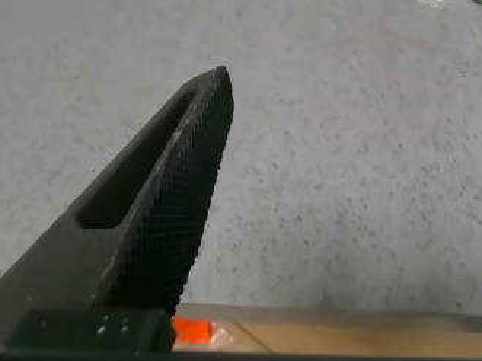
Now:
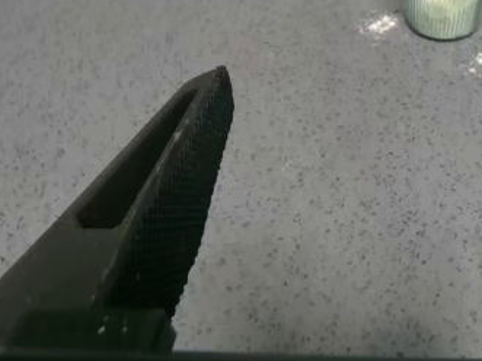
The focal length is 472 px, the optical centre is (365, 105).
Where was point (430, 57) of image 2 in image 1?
out of view
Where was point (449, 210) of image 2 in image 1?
out of view
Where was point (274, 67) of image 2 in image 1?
[337, 39]
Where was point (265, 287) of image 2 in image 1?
[337, 242]
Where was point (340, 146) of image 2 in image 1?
[400, 114]
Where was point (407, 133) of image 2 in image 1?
[464, 101]
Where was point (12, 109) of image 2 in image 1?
[110, 83]
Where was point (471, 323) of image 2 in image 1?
out of view
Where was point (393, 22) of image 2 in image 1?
out of view
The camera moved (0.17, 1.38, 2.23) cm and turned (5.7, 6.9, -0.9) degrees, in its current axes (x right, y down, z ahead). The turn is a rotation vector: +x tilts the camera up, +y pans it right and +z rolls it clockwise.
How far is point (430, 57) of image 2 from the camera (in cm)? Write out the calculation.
In image 1: out of view, so can't triangulate
Depth ≈ 41.8 cm
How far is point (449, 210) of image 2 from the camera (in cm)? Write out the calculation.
In image 1: out of view, so can't triangulate
Depth ≈ 30.6 cm
